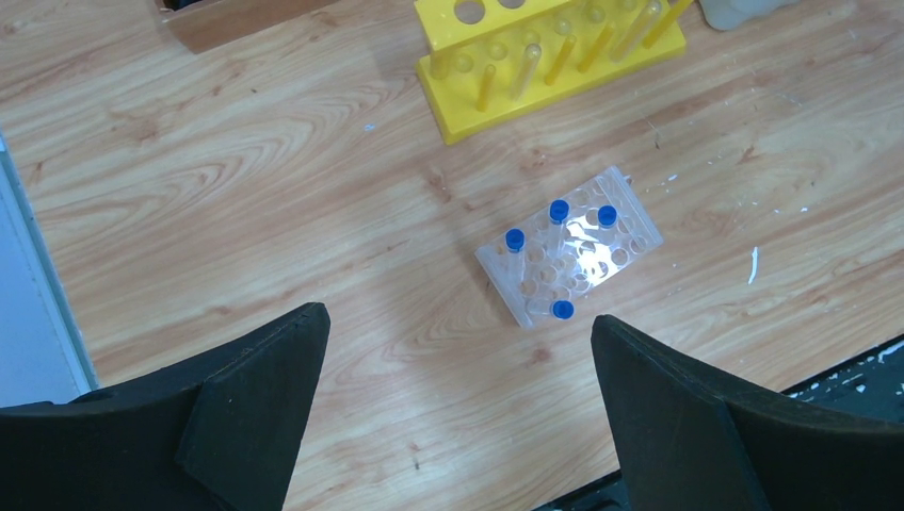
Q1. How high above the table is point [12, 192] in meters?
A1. Its height is 0.000 m.

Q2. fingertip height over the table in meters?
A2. I'd estimate 0.244 m.

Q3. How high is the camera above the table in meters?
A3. It's 0.394 m up.

